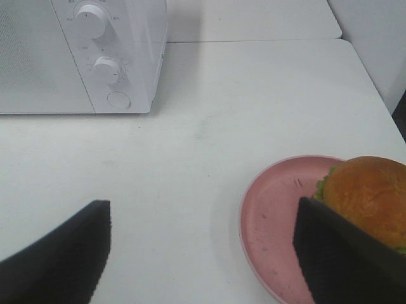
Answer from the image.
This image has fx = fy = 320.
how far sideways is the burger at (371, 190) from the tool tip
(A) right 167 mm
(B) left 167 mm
A

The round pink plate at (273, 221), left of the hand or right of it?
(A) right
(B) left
A

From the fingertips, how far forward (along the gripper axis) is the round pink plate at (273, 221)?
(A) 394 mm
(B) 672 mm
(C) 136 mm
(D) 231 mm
D

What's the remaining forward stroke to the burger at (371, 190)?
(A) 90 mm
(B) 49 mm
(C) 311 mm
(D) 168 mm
D

